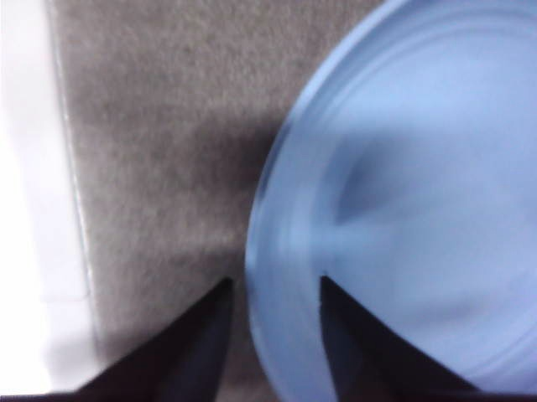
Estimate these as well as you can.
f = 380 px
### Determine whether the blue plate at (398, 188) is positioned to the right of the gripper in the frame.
yes

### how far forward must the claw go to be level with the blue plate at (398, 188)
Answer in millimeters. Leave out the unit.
31

